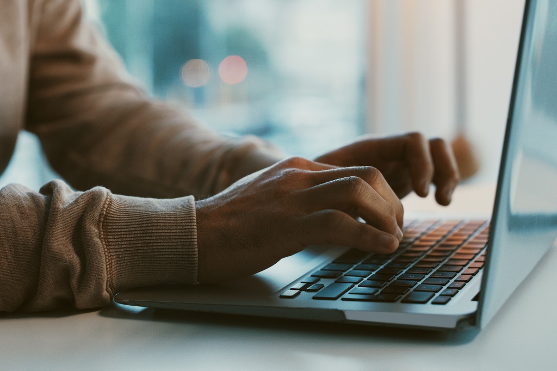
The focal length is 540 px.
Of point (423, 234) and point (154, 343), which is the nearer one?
point (154, 343)

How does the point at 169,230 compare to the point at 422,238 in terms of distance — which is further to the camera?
the point at 422,238

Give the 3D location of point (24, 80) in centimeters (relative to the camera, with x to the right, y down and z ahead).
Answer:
(-43, -18, 91)

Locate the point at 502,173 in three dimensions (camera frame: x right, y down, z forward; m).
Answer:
(0.14, -0.01, 0.35)

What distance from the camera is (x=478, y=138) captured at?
269 centimetres

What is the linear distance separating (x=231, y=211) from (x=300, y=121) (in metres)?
3.91

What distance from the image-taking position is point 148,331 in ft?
1.36

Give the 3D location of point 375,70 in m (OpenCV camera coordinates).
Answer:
(0.47, -0.56, 2.67)

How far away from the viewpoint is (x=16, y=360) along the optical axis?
37 centimetres

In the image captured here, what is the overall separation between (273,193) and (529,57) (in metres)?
0.23

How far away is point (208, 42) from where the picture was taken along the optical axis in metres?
4.06

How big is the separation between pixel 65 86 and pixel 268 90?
331cm

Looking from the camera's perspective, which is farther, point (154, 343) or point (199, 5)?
point (199, 5)

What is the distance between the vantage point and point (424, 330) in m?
0.38

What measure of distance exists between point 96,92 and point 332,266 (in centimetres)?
68

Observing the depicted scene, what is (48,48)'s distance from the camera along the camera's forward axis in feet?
3.39

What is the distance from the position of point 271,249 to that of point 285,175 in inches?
2.9

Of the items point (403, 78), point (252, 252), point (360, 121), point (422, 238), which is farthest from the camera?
point (360, 121)

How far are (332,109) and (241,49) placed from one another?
857 mm

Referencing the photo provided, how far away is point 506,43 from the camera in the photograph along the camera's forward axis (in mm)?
2537

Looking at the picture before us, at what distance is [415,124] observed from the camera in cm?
270

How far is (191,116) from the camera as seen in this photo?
1010mm

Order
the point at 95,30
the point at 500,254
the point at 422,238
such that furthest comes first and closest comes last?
the point at 95,30 > the point at 422,238 > the point at 500,254
